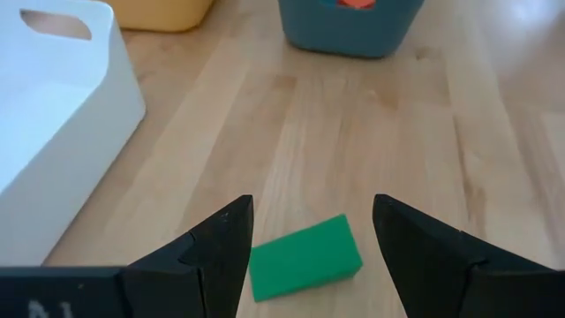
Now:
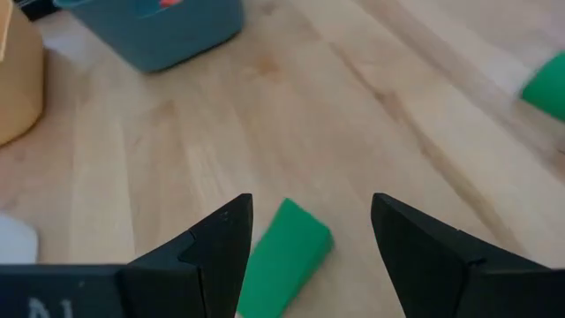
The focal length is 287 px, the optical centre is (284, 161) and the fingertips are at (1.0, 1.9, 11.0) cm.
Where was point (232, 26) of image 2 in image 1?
[383, 50]
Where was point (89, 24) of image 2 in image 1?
out of view
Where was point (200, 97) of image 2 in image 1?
[320, 90]
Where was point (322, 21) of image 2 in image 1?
[459, 92]
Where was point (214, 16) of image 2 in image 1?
[374, 35]
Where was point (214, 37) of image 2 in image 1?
[361, 50]
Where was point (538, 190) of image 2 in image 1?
out of view
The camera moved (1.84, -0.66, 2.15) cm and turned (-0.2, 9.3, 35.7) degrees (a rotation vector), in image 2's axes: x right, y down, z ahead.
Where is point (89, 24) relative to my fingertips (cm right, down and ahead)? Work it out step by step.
Match in image 1: out of view, so can't triangulate
Estimated depth: about 21.3 cm
Right of the camera: about -14.7 cm
Down from the camera: about -10.4 cm
From the fingertips = (right, down, depth) - fingertips = (-14.7, -10.4, 21.3) - (1.0, 1.9, 11.0) = (-15.7, -12.3, 10.3) cm
Would the fingertips close on that exact spot? no
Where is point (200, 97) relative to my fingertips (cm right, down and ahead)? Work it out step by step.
Match in image 1: (320, 90)
Lens distortion: small
Corrected for the turn = (320, 90) rotated by (0.2, -9.3, -35.7) degrees = (227, 95)
Shift in x = 227 - 200 = 27 px
Pixels from centre = 227 - 284 = -57 px
Depth = (focal length * move right - pixels from centre * move ahead) / shift = (287 * 1.84 - (-57) * 2.15) / 27 = (528.08 - (-122.55)) / 27 = 650.63 / 27 = 24.1 cm
Right of the camera = (x - centre x) * depth / focal length = (200 - 284) * 24.1 / 287 = -7.1 cm
Down from the camera = (y - centre y) * depth / focal length = (97 - 161) * 24.1 / 287 = -5.4 cm
From the fingertips = (right, down, depth) - fingertips = (-7.1, -5.4, 24.1) - (1.0, 1.9, 11.0) = (-8.1, -7.3, 13.1) cm
Would the fingertips close on that exact spot? no
